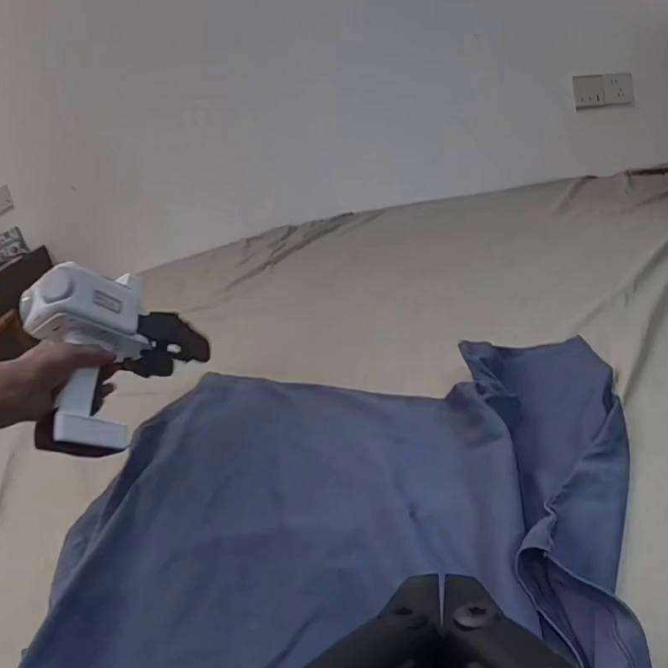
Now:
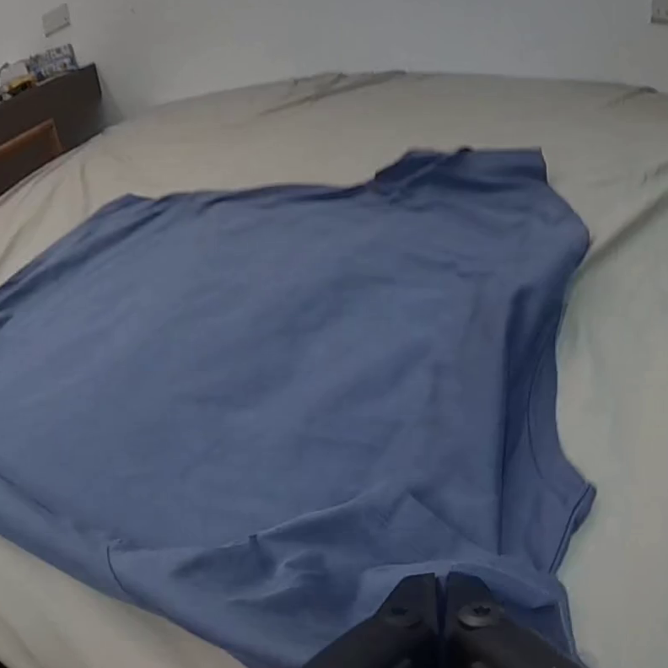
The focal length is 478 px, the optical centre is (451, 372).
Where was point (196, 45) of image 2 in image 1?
[143, 215]
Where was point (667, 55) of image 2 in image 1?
[599, 138]
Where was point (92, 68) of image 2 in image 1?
[43, 251]
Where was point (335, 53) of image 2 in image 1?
[281, 205]
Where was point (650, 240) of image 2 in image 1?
[658, 378]
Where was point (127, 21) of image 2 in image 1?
[70, 198]
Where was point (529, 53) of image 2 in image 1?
[469, 169]
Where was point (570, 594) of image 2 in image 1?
out of view
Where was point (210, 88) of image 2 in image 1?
[165, 258]
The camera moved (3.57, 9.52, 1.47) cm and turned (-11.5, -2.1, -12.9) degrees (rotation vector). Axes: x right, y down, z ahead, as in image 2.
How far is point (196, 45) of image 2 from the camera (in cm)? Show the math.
In image 1: (143, 215)
Lens distortion: too large to triangulate
Depth by eye ~ 120.5 cm
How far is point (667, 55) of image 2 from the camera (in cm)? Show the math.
In image 1: (599, 138)
Lens distortion: too large to triangulate
Depth by eye ~ 105.9 cm
